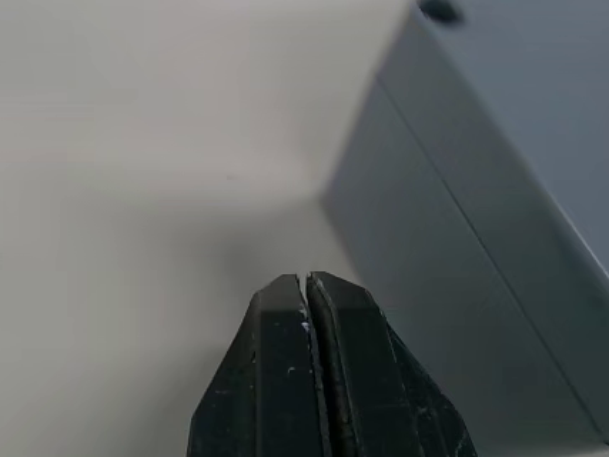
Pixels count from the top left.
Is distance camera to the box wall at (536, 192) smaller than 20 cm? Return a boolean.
true
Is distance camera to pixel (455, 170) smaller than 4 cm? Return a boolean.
false
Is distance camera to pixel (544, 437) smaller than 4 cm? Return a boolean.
false
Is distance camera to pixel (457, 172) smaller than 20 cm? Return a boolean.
true
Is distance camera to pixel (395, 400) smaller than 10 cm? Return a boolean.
true
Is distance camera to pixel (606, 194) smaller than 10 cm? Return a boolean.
true
